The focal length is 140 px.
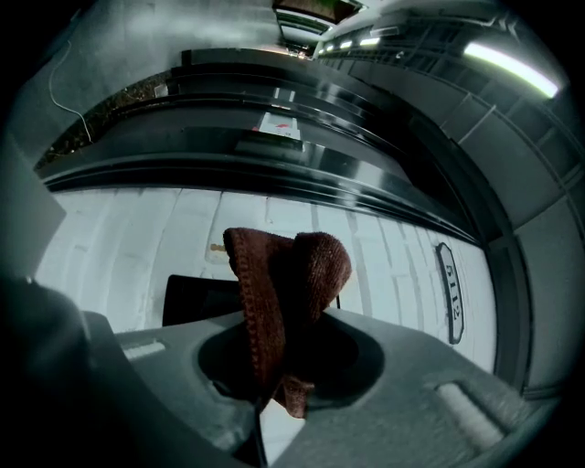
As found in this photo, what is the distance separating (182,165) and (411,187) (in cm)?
44.3

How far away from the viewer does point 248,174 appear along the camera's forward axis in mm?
162

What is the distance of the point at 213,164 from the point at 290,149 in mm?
106

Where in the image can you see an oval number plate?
[452,292]

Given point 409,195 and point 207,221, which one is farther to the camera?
point 409,195

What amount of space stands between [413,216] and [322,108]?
188.4cm

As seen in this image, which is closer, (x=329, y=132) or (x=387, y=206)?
(x=387, y=206)

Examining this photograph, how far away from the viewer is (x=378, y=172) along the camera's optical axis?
0.229m

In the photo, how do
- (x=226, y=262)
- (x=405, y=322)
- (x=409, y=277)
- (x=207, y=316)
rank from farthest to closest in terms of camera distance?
(x=409, y=277)
(x=405, y=322)
(x=226, y=262)
(x=207, y=316)

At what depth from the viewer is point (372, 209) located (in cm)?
22.0

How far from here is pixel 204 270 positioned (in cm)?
12.7

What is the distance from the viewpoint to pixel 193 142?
0.143 metres

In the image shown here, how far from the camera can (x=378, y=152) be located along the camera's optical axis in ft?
3.091

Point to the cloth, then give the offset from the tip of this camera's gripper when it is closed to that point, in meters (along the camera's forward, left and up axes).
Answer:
(284, 289), offset (-0.023, -0.002, 0.018)

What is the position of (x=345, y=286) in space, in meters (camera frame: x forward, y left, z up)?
(0.161, -0.066, -0.066)

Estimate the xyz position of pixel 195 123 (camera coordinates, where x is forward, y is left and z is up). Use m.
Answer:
(0.537, 0.532, 0.596)

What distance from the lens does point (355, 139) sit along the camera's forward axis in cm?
90.3

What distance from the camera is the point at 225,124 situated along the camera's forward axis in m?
0.575

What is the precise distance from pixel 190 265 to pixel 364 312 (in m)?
0.211
